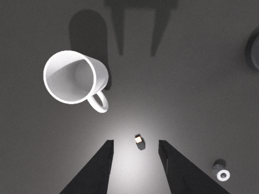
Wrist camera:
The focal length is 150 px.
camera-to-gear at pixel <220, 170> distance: 32 cm
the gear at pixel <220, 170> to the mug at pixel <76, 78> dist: 38 cm
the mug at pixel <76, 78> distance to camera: 31 cm
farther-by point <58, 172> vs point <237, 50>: 5 cm
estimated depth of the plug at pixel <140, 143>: 33 cm
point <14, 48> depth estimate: 31 cm
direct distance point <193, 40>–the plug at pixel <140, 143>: 25 cm
